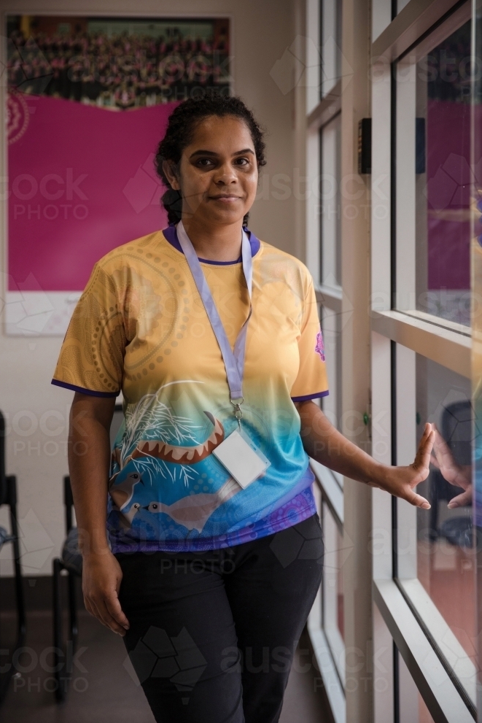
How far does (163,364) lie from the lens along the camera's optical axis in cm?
127

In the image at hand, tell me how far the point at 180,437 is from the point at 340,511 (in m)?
1.17

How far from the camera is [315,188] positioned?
2.85m

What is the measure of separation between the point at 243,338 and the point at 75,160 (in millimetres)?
2267

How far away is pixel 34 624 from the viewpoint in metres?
3.06

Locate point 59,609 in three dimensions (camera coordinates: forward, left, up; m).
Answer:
(2.61, 0.67, -0.91)

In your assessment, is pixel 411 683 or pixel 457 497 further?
pixel 411 683

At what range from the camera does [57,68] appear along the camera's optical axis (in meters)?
3.23

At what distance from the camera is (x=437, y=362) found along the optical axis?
133 centimetres

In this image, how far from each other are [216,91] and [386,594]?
7.79ft

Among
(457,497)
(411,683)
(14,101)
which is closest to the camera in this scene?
(457,497)

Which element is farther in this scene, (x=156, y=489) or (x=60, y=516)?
(x=60, y=516)

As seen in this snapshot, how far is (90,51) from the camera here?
127 inches

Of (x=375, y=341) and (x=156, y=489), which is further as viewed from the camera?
(x=375, y=341)

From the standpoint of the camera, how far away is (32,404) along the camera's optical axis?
11.0 feet

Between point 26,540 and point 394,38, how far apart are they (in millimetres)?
2807

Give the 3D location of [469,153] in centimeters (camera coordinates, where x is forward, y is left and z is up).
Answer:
(122, -39, 36)

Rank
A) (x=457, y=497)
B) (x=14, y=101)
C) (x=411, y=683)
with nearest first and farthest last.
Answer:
1. (x=457, y=497)
2. (x=411, y=683)
3. (x=14, y=101)

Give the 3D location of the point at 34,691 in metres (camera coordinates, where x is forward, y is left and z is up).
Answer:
(2.54, 0.74, -1.17)

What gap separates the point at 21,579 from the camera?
113 inches

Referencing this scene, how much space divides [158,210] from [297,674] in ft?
6.86

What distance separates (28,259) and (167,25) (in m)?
1.24

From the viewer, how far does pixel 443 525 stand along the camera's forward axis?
4.62ft
